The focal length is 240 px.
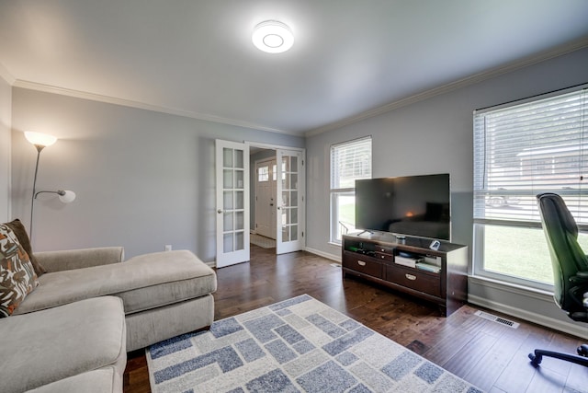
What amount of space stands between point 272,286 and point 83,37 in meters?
2.96

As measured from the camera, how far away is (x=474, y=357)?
1702 mm

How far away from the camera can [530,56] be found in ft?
6.93

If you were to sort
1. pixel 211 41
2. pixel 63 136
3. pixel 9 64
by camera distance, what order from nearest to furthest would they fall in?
1. pixel 211 41
2. pixel 9 64
3. pixel 63 136

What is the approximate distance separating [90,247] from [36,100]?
176 centimetres

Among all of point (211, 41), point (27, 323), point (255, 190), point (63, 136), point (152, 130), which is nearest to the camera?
point (27, 323)

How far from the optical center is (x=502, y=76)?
233cm

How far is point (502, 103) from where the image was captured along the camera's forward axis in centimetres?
232

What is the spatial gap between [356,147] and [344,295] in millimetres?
2300

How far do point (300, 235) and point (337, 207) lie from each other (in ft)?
3.44

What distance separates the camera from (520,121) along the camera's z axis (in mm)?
2252

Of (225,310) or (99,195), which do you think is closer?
(225,310)

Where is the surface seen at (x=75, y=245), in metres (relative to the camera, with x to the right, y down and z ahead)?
(-2.63, 0.59, 2.87)

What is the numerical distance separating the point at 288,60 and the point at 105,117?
2515 millimetres

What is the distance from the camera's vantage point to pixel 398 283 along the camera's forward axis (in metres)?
2.67

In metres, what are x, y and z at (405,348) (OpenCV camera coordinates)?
(0.84, 1.14, 1.78)

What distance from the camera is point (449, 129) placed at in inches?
106

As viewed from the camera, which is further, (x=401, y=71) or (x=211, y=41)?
(x=401, y=71)

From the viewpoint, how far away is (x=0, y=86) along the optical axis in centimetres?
234

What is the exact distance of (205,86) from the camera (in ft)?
8.91

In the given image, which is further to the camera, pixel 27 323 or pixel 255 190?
pixel 255 190

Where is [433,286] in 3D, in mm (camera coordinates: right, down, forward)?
(1374, 889, 2348)

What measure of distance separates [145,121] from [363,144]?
320 centimetres
